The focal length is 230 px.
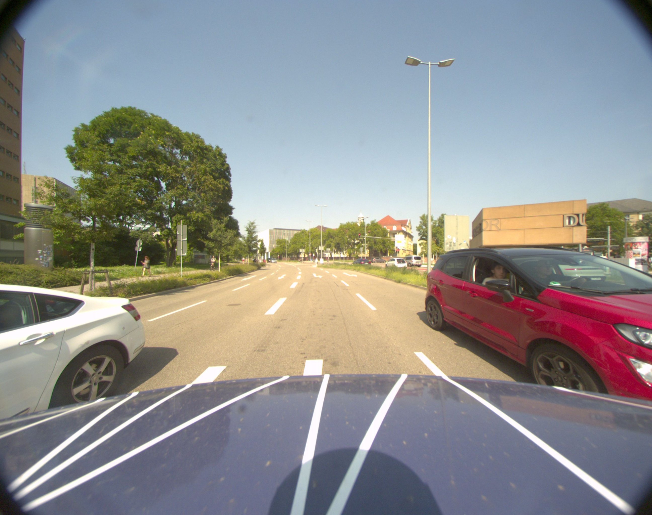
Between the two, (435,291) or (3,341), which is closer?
(3,341)

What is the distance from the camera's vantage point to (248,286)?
1441 cm

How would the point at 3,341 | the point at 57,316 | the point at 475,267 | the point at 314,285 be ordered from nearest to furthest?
1. the point at 3,341
2. the point at 57,316
3. the point at 475,267
4. the point at 314,285

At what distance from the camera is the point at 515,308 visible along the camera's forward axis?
8.85ft

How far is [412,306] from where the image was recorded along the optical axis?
757cm

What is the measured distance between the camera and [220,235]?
1984 cm

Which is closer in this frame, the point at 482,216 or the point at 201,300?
the point at 201,300

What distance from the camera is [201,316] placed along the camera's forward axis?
7.03 metres

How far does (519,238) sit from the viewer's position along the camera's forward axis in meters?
27.0

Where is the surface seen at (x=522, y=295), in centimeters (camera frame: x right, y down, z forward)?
(303, 54, 356)

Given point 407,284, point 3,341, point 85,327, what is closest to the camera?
point 3,341

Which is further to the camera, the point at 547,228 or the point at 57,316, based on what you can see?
the point at 547,228

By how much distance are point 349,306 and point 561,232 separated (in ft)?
102

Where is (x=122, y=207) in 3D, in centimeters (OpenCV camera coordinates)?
(-808, -205, 903)

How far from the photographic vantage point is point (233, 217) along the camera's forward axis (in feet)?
111

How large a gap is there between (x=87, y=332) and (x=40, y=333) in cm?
32

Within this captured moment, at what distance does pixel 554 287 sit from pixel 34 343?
6281 millimetres

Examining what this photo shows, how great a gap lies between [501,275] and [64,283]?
19.0m

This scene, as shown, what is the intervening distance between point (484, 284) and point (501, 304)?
3.36ft

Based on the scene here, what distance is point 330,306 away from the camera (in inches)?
310

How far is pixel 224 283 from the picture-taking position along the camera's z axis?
54.9 ft

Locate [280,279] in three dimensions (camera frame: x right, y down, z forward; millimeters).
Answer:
(-3893, 1576, 19144)

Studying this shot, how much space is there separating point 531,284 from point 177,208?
30.1 meters
